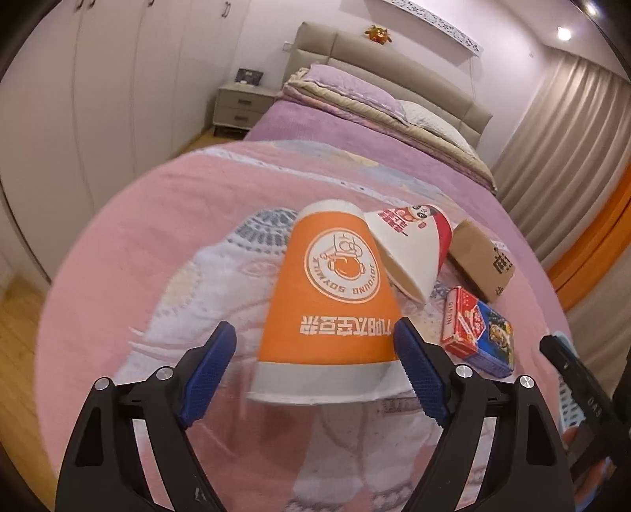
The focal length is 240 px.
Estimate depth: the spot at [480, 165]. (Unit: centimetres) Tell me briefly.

The distance from the camera to the spot at [480, 165] is 143.8 centimetres.

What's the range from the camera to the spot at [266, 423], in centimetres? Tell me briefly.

The spot at [266, 423] is at a depth of 10.5 centimetres.

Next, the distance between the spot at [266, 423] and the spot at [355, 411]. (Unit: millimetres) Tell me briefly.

The distance of the spot at [266, 423] from the spot at [355, 411] is about 53 millimetres.

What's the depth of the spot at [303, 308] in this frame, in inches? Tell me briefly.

Along the camera's viewing axis, the spot at [303, 308] is 4.4 inches out.

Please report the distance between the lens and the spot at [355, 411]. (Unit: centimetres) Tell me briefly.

From the lens, the spot at [355, 411] is about 12.2 centimetres away.

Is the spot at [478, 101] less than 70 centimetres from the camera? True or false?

False

